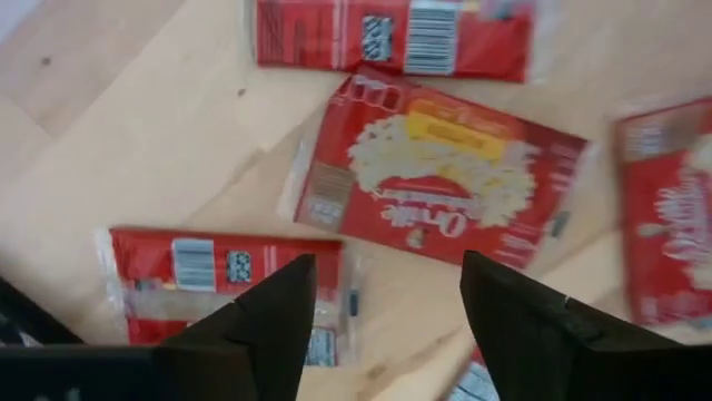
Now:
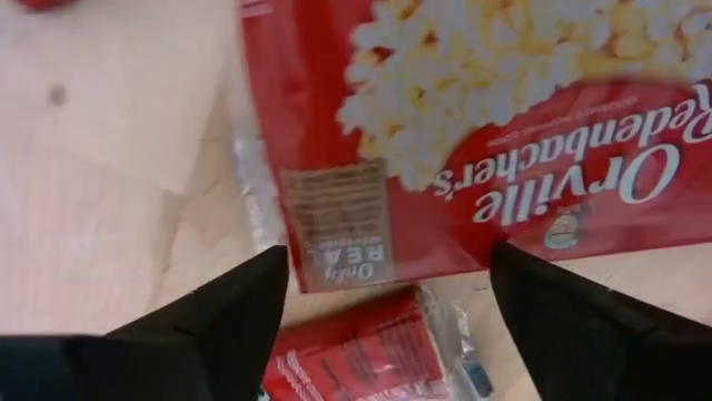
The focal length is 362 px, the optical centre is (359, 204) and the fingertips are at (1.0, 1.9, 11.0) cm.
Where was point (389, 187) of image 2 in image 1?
[353, 186]
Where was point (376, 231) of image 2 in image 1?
[340, 202]
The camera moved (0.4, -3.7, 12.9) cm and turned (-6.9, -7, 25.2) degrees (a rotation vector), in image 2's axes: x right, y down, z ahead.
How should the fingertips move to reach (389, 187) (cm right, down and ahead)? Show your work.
In image 1: (353, 186)
Lens distortion: small
Without the rotation = (353, 186) rotated by (6.9, 7, -25.2) degrees = (379, 138)
Disparity in y = 138 − 187 = -49 px
Pixels from centre = 138 − 204 = -66 px
Depth = (focal length × move down − pixels from centre × move ahead) ÷ disparity = (362 × (-3.7) − (-66) × 12.9) ÷ (-49) = (-1339.4 − (-851.4)) ÷ (-49) = -488 ÷ (-49) = 10.0 cm
Right of the camera = (x − centre x) × depth ÷ focal length = (389 − 359) × 10.0 ÷ 362 = 0.8 cm
Down from the camera = (y − centre y) × depth ÷ focal length = (187 − 204) × 10.0 ÷ 362 = -0.5 cm
From the fingertips = (right, down, depth) − fingertips = (0.8, -0.5, 10.0) − (1.0, 1.9, 11.0) = (-0.2, -2.4, -1.0) cm
Between the fingers? no
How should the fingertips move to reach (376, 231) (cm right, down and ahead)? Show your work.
In image 1: (340, 202)
Lens distortion: small
Without the rotation = (340, 202) rotated by (6.9, 7, -25.2) degrees = (374, 158)
Disparity in y = 158 − 231 = -73 px
Pixels from centre = 158 − 204 = -46 px
Depth = (focal length × move down − pixels from centre × move ahead) ÷ disparity = (362 × (-3.7) − (-46) × 12.9) ÷ (-73) = (-1339.4 − (-593.4)) ÷ (-73) = -746 ÷ (-73) = 10.2 cm
Right of the camera = (x − centre x) × depth ÷ focal length = (376 − 359) × 10.2 ÷ 362 = 0.5 cm
Down from the camera = (y − centre y) × depth ÷ focal length = (231 − 204) × 10.2 ÷ 362 = 0.8 cm
From the fingertips = (right, down, depth) − fingertips = (0.5, 0.8, 10.2) − (1.0, 1.9, 11.0) = (-0.5, -1.1, -0.8) cm
Between the fingers? maybe
